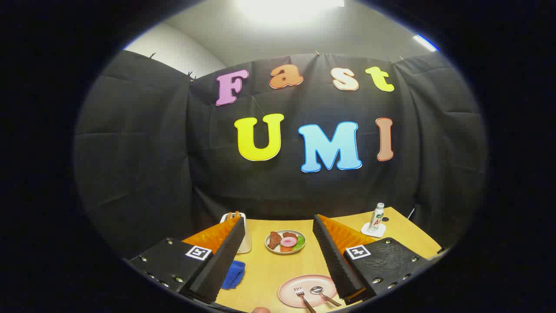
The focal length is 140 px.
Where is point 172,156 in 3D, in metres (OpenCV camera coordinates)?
(-0.712, -0.041, 0.733)

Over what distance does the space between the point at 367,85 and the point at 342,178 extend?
0.75 m

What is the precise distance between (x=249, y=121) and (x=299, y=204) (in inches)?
26.70

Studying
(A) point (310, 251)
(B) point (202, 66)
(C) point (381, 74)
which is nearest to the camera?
(A) point (310, 251)

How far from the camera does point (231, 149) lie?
86.5 cm

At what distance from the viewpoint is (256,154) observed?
2.792ft

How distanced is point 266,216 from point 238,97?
0.93 meters

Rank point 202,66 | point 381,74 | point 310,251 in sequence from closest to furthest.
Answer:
point 310,251, point 381,74, point 202,66

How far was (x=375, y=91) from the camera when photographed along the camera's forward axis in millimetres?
697

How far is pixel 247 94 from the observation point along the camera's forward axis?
80.8cm

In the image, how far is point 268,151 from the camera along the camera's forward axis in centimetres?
83.9

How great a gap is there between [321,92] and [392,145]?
620mm

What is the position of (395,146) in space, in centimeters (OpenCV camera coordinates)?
(76.4, -12.0, 73.4)

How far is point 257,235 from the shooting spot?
2.319 ft

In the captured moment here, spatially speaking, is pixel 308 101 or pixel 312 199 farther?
pixel 312 199

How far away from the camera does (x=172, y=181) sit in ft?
2.32

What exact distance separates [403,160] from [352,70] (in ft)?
2.64

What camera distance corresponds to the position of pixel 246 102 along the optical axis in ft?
2.68

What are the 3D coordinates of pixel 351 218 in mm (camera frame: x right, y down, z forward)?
(464, 434, 804)

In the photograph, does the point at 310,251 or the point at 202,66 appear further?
the point at 202,66

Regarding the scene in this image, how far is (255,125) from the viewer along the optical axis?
0.83 metres

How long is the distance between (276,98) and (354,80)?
1.797ft

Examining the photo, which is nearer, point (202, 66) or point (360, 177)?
point (360, 177)
